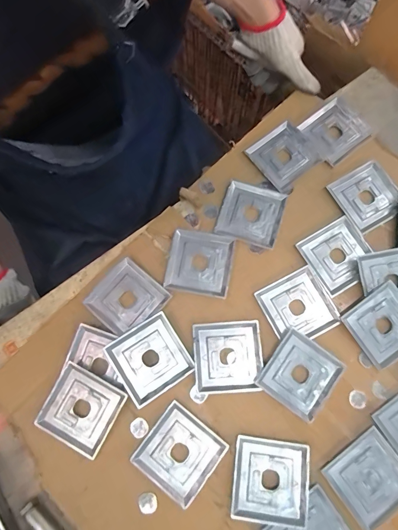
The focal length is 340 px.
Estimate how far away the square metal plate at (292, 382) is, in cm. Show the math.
Edge pixels: (319, 345), (280, 403)
True span ≈ 9.2 cm
Span in pixels = √((319 − 280)² + (403 − 345)²) = 70 px
Depth = focal length × true span ÷ span in pixels = 340 × 9.2 ÷ 70 = 44.7 cm
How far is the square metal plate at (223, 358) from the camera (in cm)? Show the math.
Edge pixels: (227, 322), (227, 392)
True span ≈ 9.5 cm
Span in pixels = 392 − 322 = 70 px
Depth = focal length × true span ÷ span in pixels = 340 × 9.5 ÷ 70 = 46.1 cm
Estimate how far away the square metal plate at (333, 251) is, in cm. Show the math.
Edge pixels: (319, 230), (356, 283)
True span ≈ 9.3 cm
Span in pixels = √((356 − 319)² + (283 − 230)²) = 65 px
Depth = focal length × true span ÷ span in pixels = 340 × 9.3 ÷ 65 = 48.6 cm
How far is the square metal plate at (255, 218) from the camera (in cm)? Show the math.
Edge pixels: (221, 204), (280, 223)
True span ≈ 9.2 cm
Span in pixels = √((280 − 221)² + (223 − 204)²) = 62 px
Depth = focal length × true span ÷ span in pixels = 340 × 9.2 ÷ 62 = 50.5 cm
